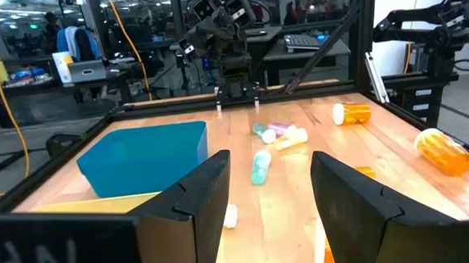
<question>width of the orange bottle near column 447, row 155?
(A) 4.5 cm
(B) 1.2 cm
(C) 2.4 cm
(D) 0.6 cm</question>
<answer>(A)</answer>
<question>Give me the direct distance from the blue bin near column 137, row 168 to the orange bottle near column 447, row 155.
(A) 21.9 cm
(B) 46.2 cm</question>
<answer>(B)</answer>
